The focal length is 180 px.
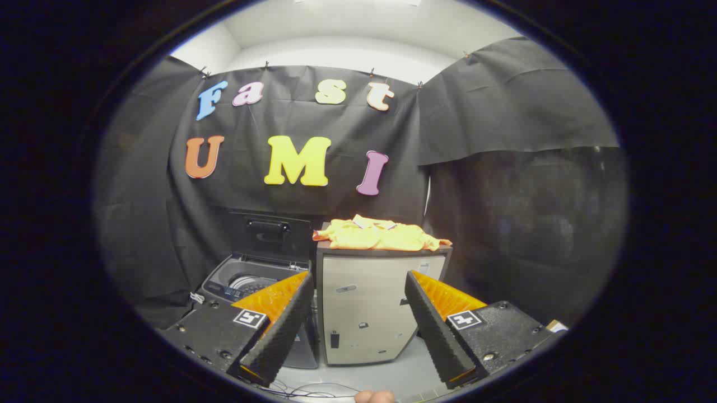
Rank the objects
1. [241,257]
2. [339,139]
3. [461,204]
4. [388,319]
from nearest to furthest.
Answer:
[388,319], [241,257], [461,204], [339,139]

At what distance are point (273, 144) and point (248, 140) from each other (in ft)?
0.557

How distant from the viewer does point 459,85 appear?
647mm

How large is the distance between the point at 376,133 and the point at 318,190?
531mm

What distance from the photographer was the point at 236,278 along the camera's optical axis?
0.551 metres

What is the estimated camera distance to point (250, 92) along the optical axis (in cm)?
72.9

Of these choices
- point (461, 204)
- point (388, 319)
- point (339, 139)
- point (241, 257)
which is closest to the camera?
point (388, 319)

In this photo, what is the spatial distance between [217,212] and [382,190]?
1055 millimetres

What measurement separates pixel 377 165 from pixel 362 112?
1.335 feet

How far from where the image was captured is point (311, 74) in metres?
0.850

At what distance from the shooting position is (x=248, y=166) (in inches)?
33.87

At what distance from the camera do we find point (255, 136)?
0.834 metres

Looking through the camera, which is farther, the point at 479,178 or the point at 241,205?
the point at 241,205

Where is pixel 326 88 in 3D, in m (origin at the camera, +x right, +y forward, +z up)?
(-0.238, 0.900, 0.843)

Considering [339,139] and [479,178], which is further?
[339,139]

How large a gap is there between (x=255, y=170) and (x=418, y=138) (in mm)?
1012

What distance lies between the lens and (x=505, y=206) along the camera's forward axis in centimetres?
56.0

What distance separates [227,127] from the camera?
30.43 inches

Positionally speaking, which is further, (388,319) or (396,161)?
(396,161)

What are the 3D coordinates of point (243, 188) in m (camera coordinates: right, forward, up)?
(-0.693, 0.868, 0.100)

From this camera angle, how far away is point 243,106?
30.22 inches

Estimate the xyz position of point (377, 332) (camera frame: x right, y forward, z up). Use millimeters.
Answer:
(52, 513, -565)

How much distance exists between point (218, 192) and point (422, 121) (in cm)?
138.8
